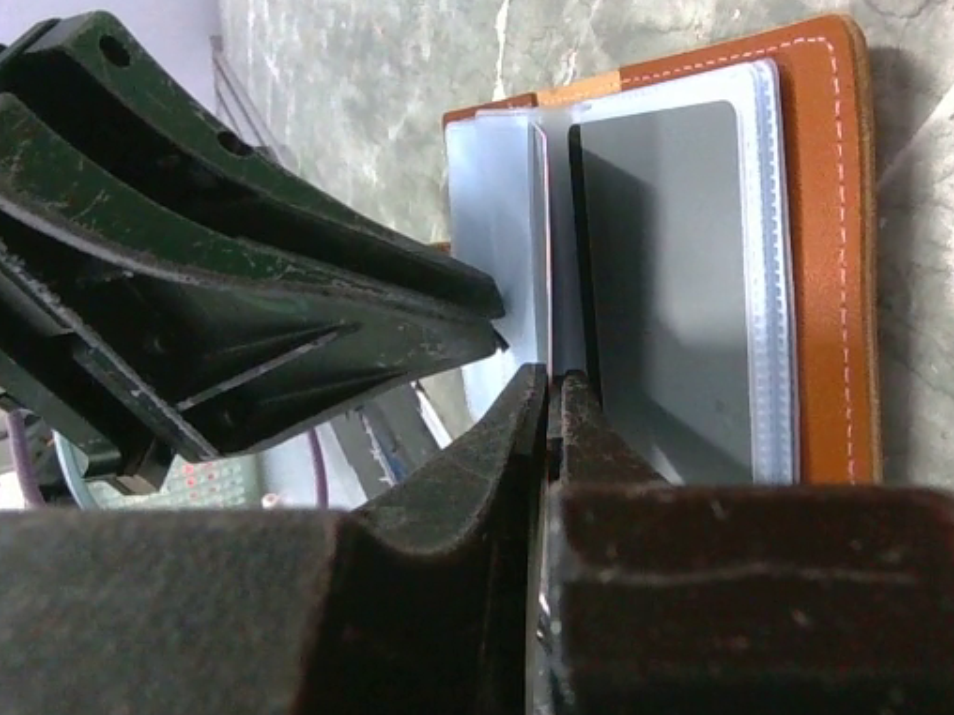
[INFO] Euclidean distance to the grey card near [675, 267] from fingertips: 0.033 meters
